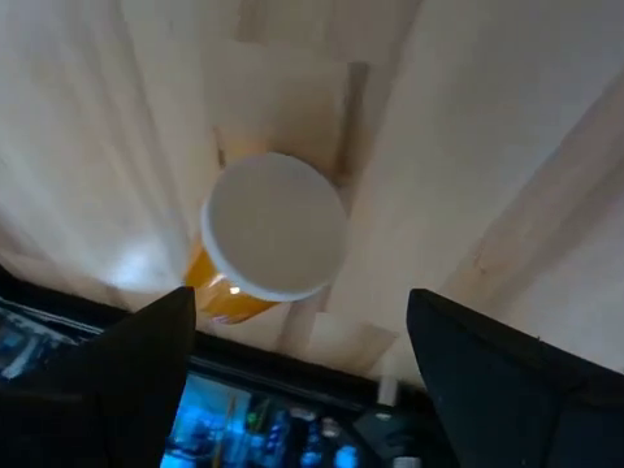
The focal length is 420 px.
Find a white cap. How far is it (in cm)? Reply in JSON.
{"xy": [274, 224], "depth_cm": 11.5}
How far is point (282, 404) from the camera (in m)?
0.350
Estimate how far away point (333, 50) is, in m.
0.097
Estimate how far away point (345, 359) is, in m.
0.287
